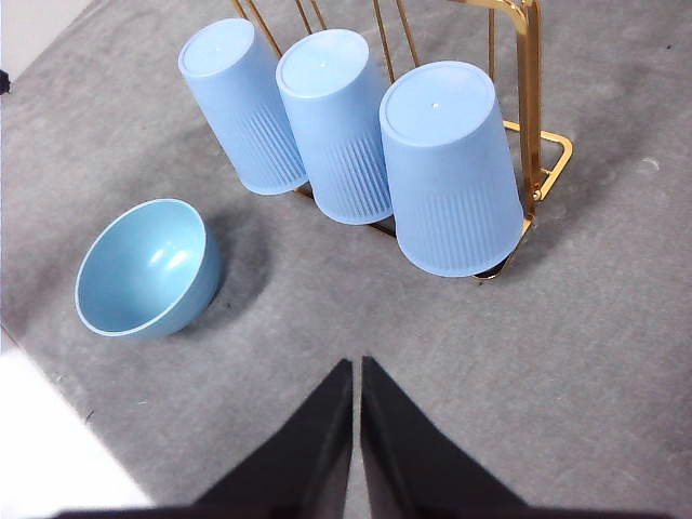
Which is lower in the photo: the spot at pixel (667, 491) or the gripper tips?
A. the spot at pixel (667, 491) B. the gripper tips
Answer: A
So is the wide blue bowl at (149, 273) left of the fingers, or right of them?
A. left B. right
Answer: A
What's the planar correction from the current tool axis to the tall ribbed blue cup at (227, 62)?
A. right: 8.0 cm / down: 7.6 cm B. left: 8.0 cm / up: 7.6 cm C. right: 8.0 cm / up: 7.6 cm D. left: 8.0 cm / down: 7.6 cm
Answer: B
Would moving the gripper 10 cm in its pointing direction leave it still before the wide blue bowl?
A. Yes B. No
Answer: A
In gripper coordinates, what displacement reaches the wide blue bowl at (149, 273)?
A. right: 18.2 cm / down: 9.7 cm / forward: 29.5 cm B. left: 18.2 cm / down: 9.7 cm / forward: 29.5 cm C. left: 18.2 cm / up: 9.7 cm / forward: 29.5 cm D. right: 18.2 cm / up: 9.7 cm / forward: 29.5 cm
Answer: B
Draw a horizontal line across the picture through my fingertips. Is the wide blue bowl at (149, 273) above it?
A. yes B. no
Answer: A
